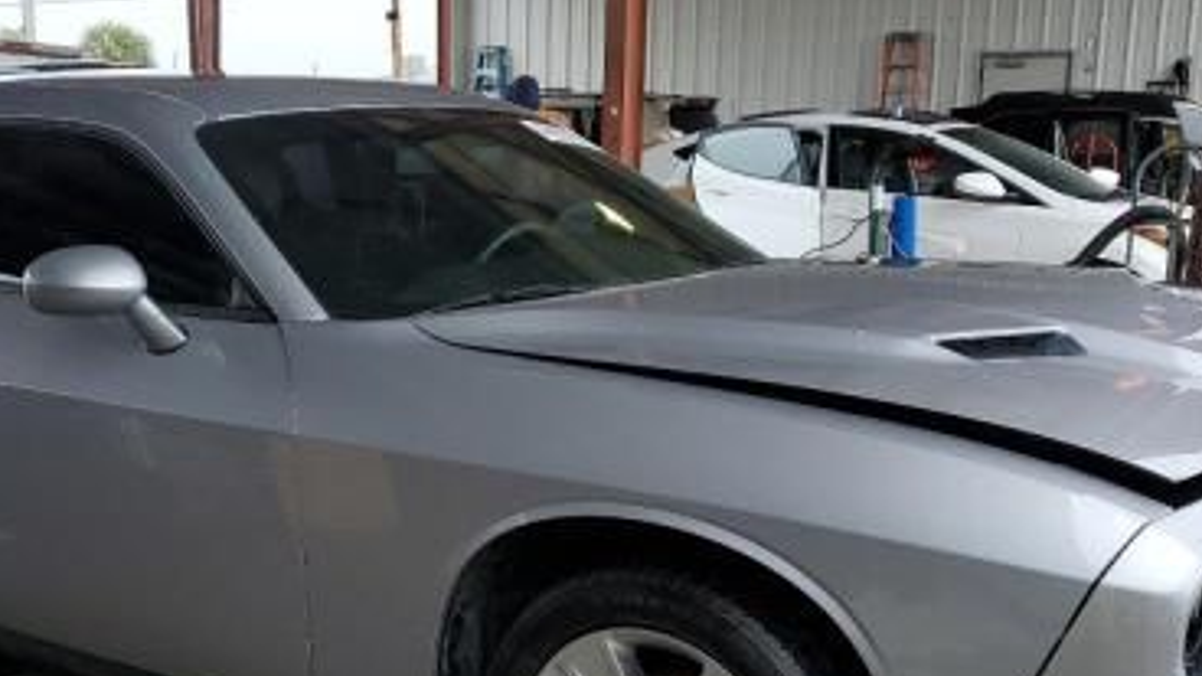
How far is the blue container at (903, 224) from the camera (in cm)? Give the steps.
Edges: (903, 193), (902, 265)
Real size ~ 37.9 cm
Apparent size = sqrt((903 - 902)**2 + (265 - 193)**2) = 72 px
Focal length ~ 1660 px
Depth = focal length * real size / apparent size = 1660 * 37.9 / 72 = 873.8 cm
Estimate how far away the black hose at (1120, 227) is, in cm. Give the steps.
Edges: (1068, 261), (1185, 223)
Real size ~ 43.4 cm
Apparent size = sqrt((1185 - 1068)**2 + (261 - 223)**2) = 123 px
Depth = focal length * real size / apparent size = 1660 * 43.4 / 123 = 585.7 cm
